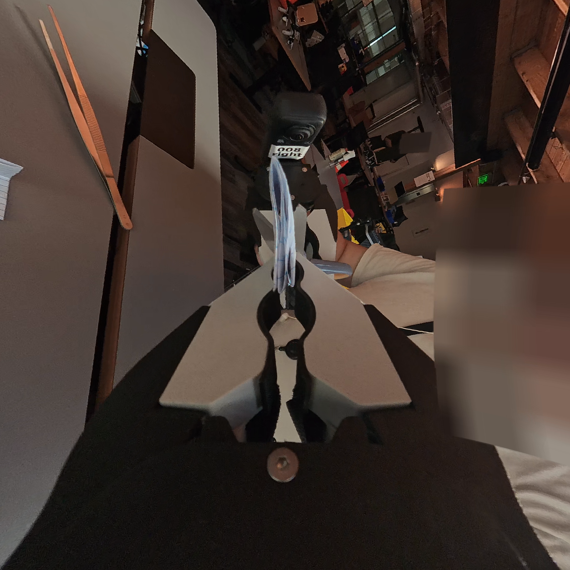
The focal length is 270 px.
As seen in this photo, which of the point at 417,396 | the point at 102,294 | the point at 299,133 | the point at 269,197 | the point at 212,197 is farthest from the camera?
the point at 212,197

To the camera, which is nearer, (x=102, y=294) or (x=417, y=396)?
(x=417, y=396)

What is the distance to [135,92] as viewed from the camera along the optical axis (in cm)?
41.8

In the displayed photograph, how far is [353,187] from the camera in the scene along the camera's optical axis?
4750 millimetres

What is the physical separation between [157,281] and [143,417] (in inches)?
12.59

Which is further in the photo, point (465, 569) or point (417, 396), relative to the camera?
point (417, 396)

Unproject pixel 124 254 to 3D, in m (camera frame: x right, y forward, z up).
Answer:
(-0.193, 0.325, 0.039)

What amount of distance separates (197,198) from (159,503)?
468 millimetres

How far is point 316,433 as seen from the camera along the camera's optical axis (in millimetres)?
284

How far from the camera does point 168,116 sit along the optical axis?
17.69 inches

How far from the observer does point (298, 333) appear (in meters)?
0.431

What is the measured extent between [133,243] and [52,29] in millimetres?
275

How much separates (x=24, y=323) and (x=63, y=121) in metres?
0.233

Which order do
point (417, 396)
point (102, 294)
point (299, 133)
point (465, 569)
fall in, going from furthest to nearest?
point (102, 294) → point (299, 133) → point (417, 396) → point (465, 569)

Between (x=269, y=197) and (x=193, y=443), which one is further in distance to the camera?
(x=269, y=197)

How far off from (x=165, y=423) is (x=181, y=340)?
0.085 feet

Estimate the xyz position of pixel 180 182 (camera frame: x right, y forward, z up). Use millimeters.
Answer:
(-169, 430, 167)

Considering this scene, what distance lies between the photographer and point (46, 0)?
324 millimetres

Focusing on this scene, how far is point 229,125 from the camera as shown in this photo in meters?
2.629

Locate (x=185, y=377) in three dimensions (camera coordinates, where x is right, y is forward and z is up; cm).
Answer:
(-2.6, 7.2, -2.4)

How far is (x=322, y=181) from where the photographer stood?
211.5cm

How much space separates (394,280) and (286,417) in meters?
0.286

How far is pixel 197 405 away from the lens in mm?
66
